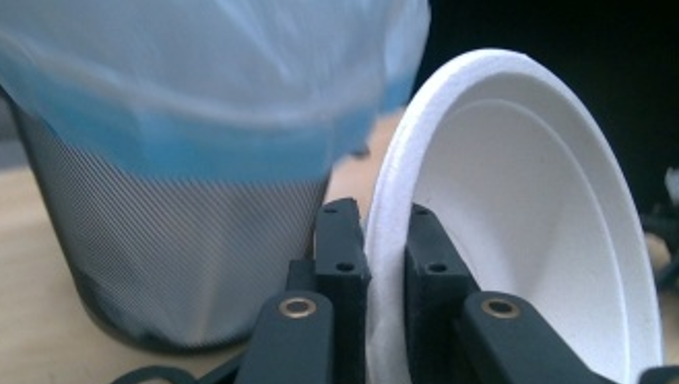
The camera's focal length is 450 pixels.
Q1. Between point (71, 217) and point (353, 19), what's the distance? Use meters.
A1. approx. 0.197 meters

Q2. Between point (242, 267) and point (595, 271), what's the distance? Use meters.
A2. approx. 0.198 meters

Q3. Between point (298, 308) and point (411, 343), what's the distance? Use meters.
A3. approx. 0.023 meters

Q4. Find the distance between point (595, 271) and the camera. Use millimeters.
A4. approx. 192 millimeters

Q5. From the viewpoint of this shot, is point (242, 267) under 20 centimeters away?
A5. no

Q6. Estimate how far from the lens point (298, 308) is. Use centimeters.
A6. approx. 7.2 centimeters

